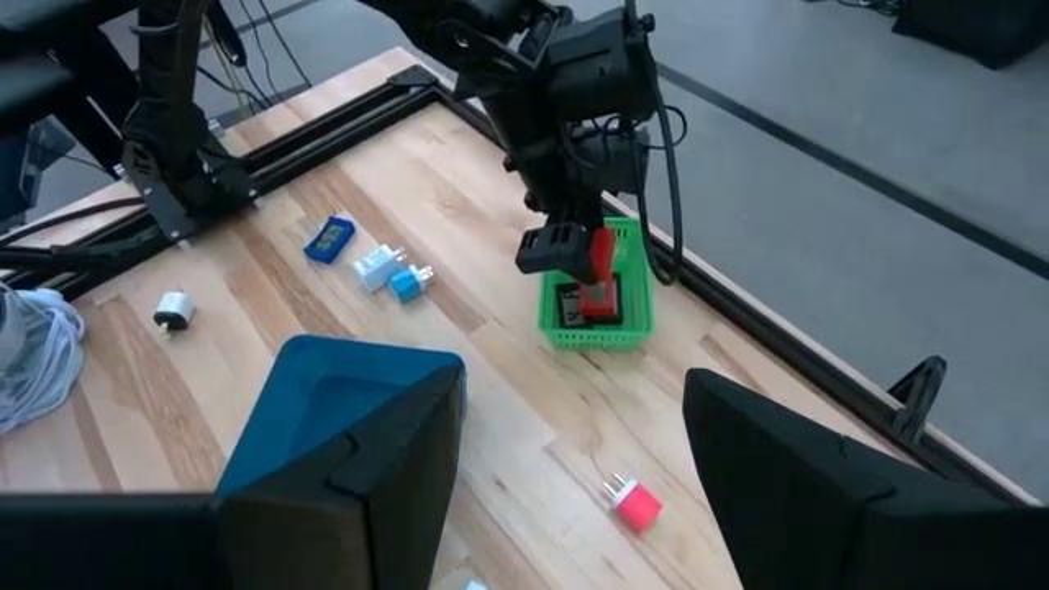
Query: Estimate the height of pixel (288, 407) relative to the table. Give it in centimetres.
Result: Its height is 2.6 cm.
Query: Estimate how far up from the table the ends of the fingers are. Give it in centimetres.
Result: The drop is 40.9 cm.
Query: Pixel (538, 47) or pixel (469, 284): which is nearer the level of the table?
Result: Pixel (469, 284) is lower.
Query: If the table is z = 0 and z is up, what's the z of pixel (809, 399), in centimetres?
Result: Its height is 0.0 cm.
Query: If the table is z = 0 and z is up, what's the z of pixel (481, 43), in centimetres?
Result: It's 30.9 cm up.
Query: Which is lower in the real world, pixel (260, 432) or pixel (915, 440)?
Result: Pixel (915, 440) is lower.
